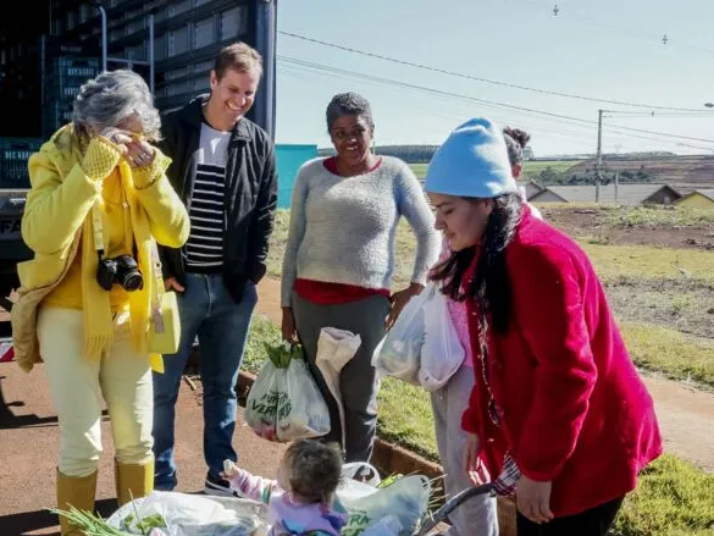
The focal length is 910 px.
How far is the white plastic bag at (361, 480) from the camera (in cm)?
329.9
